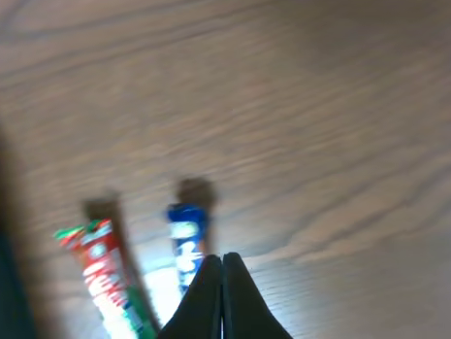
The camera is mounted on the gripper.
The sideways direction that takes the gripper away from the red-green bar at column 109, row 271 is right.
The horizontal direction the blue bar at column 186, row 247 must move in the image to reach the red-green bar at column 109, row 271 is left.
